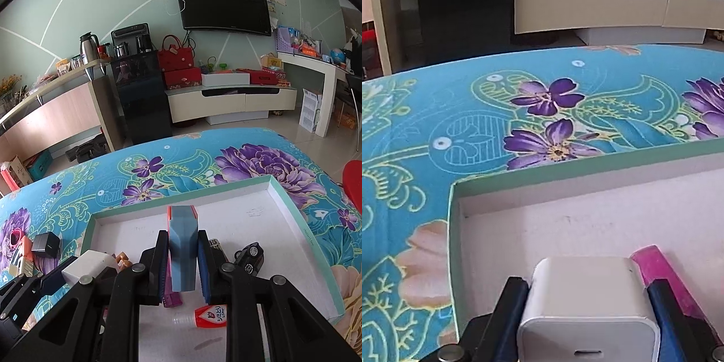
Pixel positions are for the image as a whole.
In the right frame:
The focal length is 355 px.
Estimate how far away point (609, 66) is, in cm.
36.5
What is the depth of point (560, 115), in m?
0.302
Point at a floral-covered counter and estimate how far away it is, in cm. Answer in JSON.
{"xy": [375, 132], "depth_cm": 26.6}
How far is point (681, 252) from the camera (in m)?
0.212
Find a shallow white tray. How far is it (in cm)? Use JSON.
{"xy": [519, 190], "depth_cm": 22.0}
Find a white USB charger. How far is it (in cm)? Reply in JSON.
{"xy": [589, 320], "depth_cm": 9.4}
